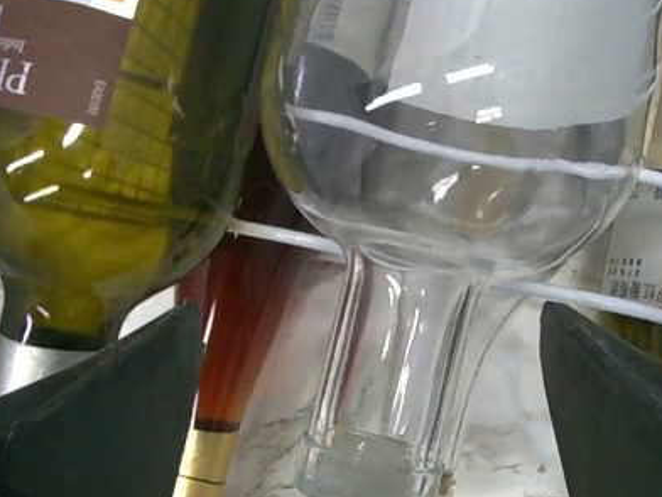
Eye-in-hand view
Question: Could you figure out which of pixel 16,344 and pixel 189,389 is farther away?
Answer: pixel 16,344

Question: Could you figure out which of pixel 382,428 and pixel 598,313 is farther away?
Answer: pixel 598,313

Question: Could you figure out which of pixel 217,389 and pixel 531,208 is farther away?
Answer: pixel 217,389

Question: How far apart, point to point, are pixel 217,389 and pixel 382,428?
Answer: roughly 0.141 meters

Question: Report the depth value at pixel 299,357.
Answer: roughly 0.317 meters

